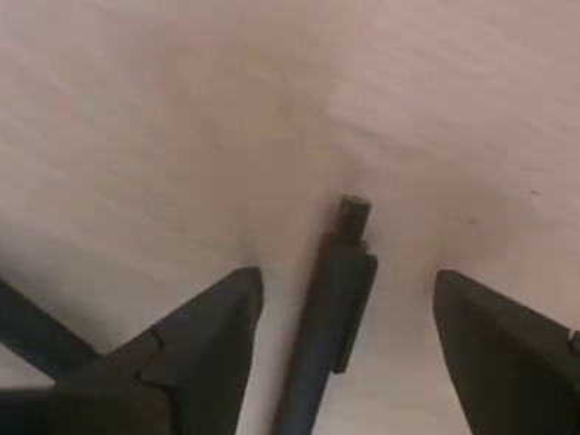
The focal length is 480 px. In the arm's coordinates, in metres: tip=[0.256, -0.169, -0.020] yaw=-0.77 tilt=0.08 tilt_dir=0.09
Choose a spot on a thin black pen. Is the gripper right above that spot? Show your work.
Thin black pen: pixel (326, 314)
Where the gripper would land: (352, 297)
Error right in the image ≈ -0.006 m
Error up in the image ≈ -0.001 m
Image right, in the arm's axes = (cos(yaw), sin(yaw)) = (cos(-0.77), sin(-0.77)) = (0.718, -0.696)
Image up, in the arm's axes = (-sin(yaw), cos(yaw)) = (0.696, 0.718)
Move = error right * image right + error up * image up = -0.006 * (0.718, -0.696) + (-0.001) * (0.696, 0.718) = (-0.005, 0.003) m
Target = tip + move = (0.256, -0.169) + (-0.005, 0.003) = (0.251, -0.166) m
Distance to move = sqrt((-0.005)^2 + 0.003^2) = 0.006 m
Lined up (within 0.02 m)? 0.006 < 0.02, so yes
